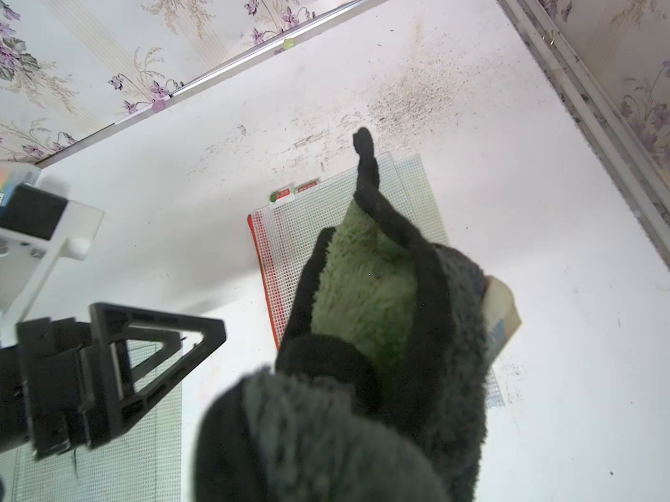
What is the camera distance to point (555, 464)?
257 mm

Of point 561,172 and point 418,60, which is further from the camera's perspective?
point 418,60

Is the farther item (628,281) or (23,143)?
(23,143)

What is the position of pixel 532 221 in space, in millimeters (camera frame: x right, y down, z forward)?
(196, -28, 306)

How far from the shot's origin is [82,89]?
0.50 metres

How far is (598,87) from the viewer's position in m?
0.37

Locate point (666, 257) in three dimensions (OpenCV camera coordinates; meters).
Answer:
(0.310, 0.005, 0.283)

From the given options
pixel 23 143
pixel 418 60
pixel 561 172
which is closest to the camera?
pixel 561 172

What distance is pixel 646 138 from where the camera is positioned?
0.33 metres

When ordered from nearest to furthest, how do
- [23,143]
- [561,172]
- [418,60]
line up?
[561,172]
[418,60]
[23,143]

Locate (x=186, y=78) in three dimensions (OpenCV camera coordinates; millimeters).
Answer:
(-234, -255, 515)

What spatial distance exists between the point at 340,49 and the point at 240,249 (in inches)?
11.22

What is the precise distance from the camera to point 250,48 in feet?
1.63

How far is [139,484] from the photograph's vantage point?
1.111 feet

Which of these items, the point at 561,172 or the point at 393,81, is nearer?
the point at 561,172

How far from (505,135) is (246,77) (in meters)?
0.36

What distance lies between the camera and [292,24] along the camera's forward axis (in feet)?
1.59

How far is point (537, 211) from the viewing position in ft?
1.01

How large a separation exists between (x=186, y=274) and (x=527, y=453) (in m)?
0.39

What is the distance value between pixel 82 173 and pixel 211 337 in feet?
1.44

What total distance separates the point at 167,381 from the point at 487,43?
45.3cm

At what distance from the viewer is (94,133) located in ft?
1.82
